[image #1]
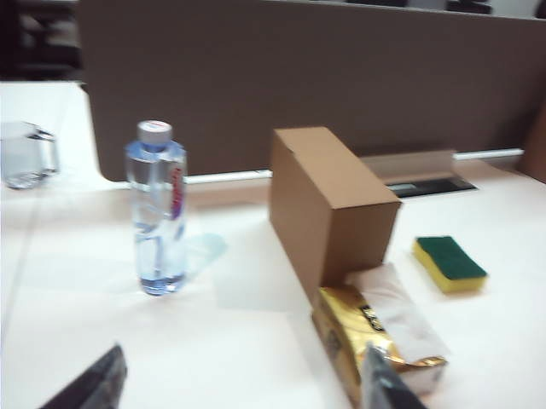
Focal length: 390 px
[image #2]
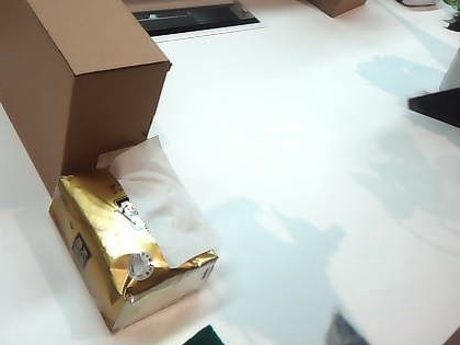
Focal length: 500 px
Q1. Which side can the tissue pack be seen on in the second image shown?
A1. Left.

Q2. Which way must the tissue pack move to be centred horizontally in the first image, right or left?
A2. Left.

